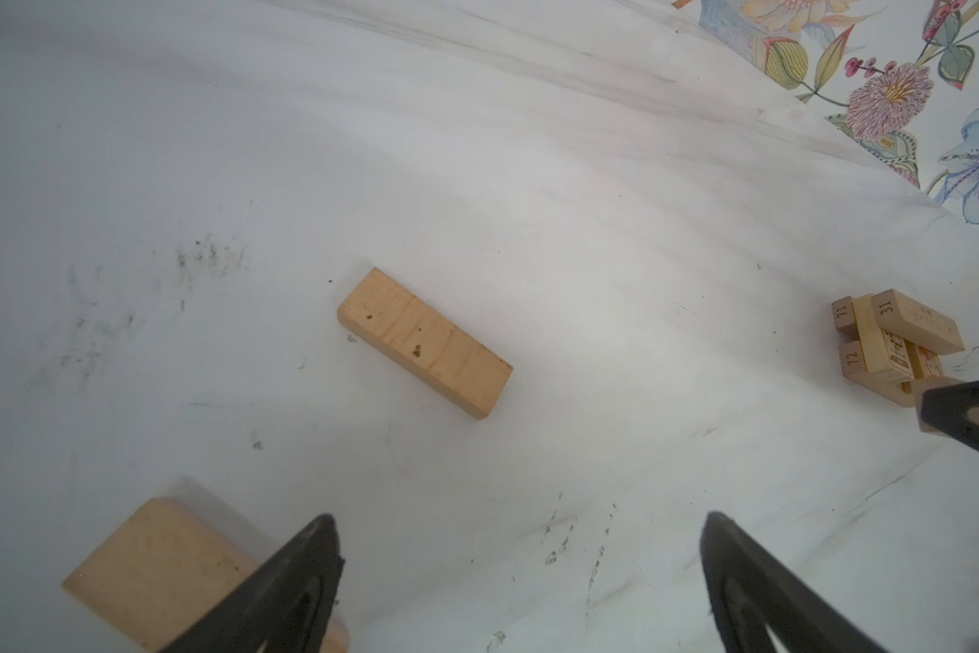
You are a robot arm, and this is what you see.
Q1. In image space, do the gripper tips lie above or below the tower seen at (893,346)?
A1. Below.

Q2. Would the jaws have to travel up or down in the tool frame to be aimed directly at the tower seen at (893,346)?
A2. Down.

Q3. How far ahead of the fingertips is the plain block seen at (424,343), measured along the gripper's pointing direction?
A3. 8 centimeters.

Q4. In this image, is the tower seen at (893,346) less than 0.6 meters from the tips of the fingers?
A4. Yes.

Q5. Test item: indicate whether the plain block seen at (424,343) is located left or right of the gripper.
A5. Left.

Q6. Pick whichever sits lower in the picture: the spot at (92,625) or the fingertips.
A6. The spot at (92,625).

